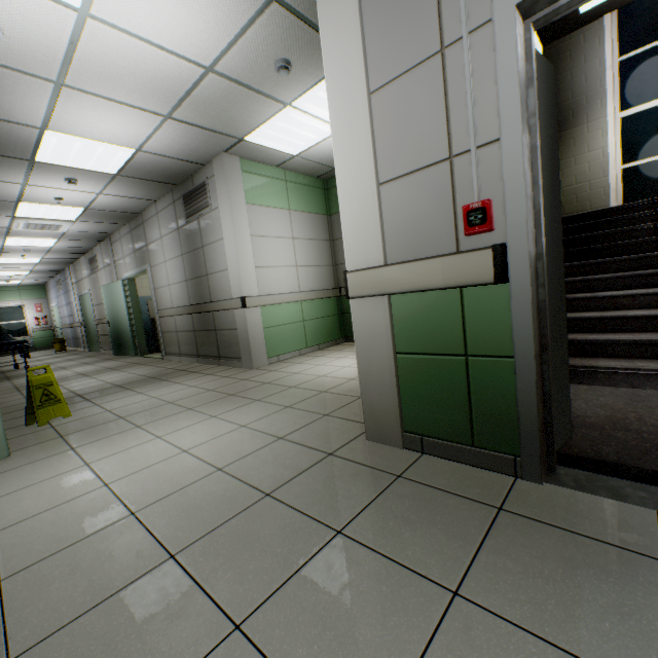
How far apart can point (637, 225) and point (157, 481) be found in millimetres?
5540

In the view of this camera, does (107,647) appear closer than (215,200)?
Yes

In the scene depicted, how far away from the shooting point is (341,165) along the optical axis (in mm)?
2041

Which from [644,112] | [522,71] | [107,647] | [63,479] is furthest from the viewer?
[644,112]

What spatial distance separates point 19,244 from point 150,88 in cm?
817

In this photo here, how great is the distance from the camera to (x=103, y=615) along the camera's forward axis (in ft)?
3.76

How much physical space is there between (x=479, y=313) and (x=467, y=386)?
0.40 meters

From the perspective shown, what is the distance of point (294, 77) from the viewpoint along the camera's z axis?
3424 mm

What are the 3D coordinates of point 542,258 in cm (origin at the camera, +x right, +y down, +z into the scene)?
(99, -33, 153)

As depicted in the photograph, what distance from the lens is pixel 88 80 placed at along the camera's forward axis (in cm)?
312

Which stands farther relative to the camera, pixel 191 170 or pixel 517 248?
pixel 191 170

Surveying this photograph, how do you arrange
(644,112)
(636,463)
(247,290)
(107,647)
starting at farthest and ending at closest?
1. (644,112)
2. (247,290)
3. (636,463)
4. (107,647)

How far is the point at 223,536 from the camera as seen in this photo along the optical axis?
1.47 meters

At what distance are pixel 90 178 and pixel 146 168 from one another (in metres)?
0.97

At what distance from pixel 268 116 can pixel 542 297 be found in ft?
13.0

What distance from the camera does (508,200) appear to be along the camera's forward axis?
147 centimetres

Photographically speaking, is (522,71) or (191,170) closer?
(522,71)

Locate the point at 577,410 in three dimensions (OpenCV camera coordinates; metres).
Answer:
(1.75, 0.57, 2.31)

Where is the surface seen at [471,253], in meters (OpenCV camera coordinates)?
(0.69, -0.36, 1.59)

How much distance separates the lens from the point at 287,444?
91.7 inches

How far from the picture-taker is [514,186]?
1.45 meters

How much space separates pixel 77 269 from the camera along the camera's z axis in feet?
38.9

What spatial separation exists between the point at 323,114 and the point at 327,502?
4402 millimetres
